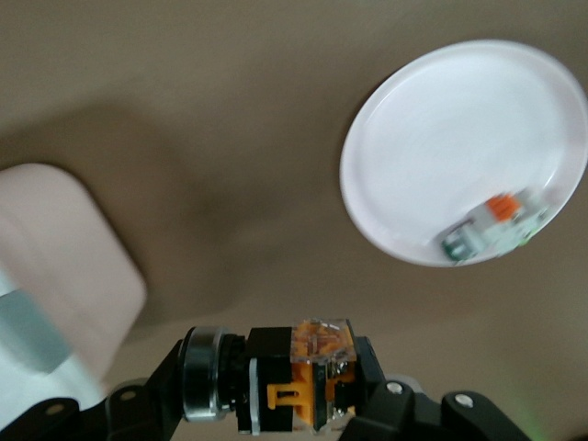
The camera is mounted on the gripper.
orange switch (x, y) ... 303,375
